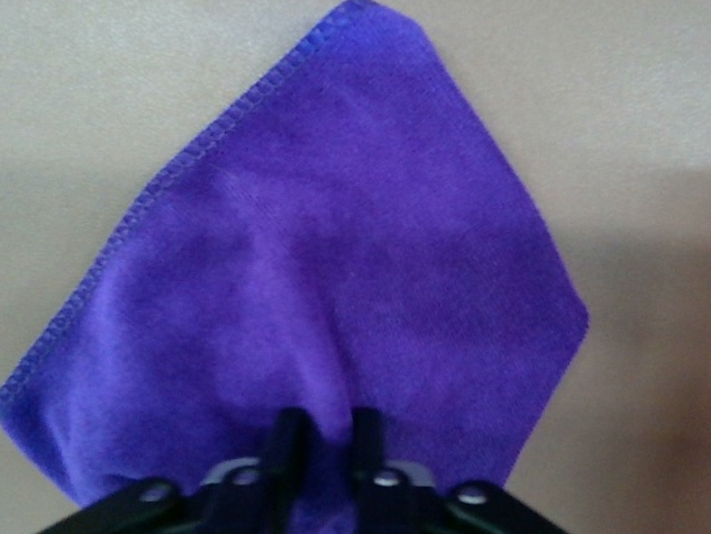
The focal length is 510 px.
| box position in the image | Not in this picture. |
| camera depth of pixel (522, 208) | 0.146 m. |
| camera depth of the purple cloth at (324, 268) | 0.147 m. |
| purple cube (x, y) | Not in view. |
